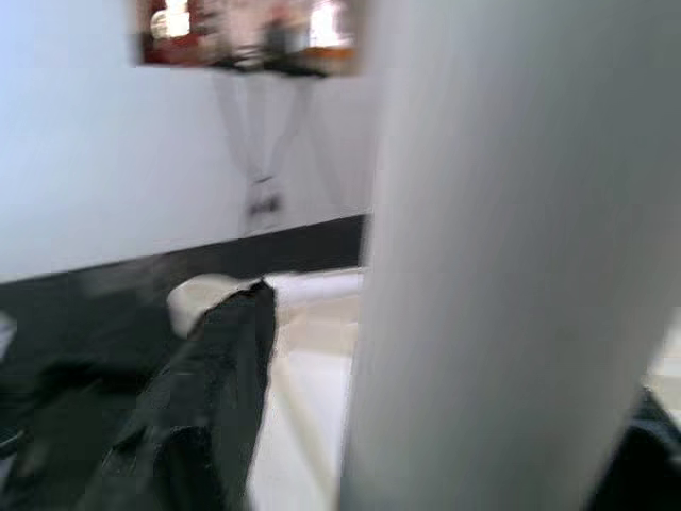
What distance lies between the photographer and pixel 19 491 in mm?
254

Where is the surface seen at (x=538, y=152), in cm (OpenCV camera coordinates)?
(1.9, -1.0, 4.1)

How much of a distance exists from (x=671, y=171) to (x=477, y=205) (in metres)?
0.02

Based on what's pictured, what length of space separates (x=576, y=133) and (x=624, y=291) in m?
0.02

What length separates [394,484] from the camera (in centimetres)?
6.3

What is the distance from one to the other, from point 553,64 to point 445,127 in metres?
0.01

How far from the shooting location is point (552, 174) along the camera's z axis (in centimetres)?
4.2

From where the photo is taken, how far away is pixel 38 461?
272 millimetres

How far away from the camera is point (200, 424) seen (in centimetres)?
6.0

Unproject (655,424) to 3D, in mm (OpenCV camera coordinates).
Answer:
(44, 24, 60)

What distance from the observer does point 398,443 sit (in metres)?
0.06

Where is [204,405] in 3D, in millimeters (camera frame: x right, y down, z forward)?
(-20, 22, 63)

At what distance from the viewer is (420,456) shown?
59mm

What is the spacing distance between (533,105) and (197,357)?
61 mm

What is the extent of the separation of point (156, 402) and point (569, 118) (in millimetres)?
64

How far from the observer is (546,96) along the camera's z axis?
4.0 cm

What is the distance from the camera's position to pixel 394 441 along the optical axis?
6.0 cm
